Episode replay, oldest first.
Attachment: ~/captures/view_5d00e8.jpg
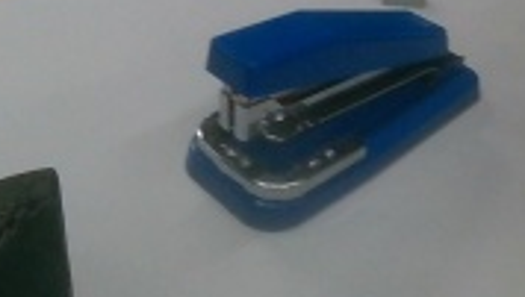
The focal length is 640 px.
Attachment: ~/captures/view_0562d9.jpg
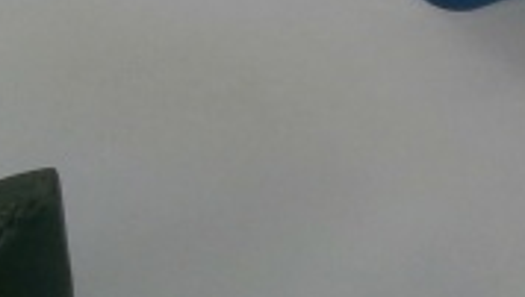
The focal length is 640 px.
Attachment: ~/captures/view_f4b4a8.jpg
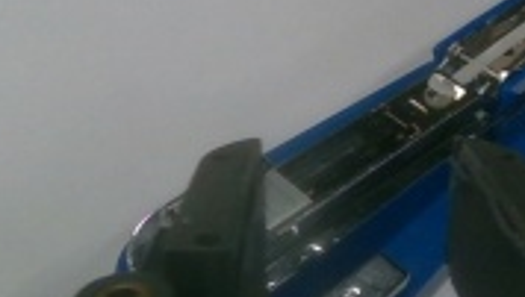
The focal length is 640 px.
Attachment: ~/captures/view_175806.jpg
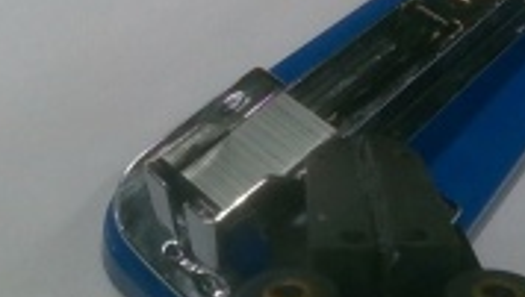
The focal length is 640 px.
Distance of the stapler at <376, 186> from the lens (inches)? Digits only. 3.3
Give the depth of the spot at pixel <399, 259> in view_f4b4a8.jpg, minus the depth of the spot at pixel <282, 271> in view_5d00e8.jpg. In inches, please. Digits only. -2.4
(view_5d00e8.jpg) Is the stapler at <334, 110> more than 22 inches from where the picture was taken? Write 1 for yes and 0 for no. 0
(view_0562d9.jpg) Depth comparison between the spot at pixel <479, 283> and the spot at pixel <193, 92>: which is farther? spot at pixel <193, 92>
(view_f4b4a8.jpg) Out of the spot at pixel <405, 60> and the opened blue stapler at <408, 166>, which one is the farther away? spot at pixel <405, 60>
